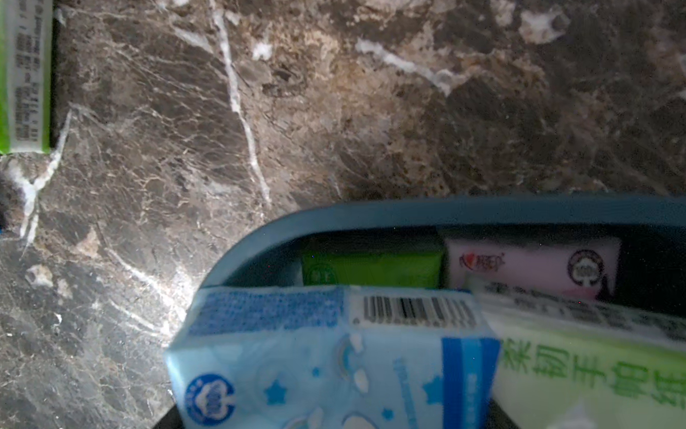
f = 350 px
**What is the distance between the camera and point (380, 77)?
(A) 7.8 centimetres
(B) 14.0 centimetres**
B

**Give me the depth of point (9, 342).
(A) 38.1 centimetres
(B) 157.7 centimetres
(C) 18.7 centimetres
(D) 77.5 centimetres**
C

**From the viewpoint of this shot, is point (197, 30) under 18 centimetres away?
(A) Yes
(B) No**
A

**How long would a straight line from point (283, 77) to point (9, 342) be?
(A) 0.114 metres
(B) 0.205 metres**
B

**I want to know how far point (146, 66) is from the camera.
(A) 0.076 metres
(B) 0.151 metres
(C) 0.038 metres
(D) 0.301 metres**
B

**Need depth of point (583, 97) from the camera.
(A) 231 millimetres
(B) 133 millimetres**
B

